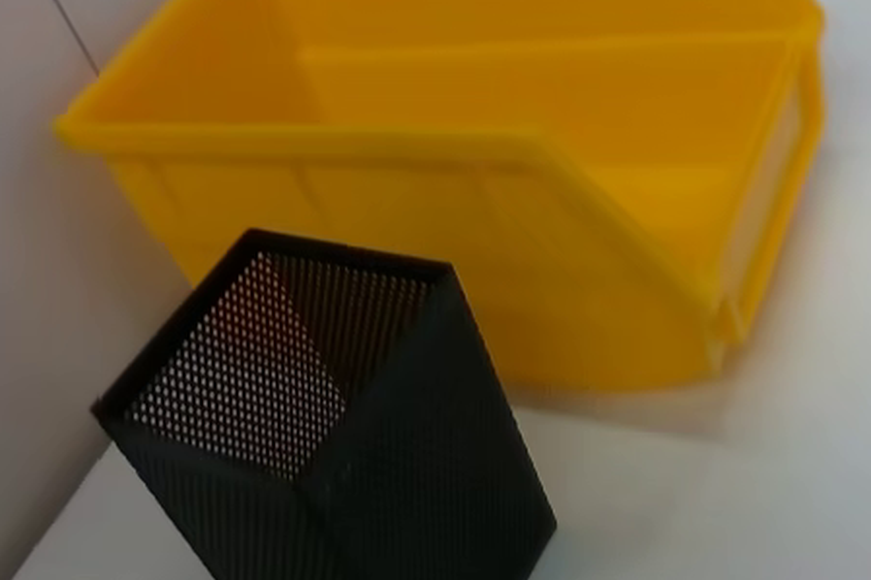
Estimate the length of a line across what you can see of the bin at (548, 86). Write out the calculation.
True size ≈ 23.9 cm
Edges: (126, 195), (820, 103)
Size in pixels = √((820 − 126)² + (195 − 103)²) = 700 px
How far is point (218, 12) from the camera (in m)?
0.460
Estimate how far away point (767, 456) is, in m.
0.352
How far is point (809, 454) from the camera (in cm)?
34.7
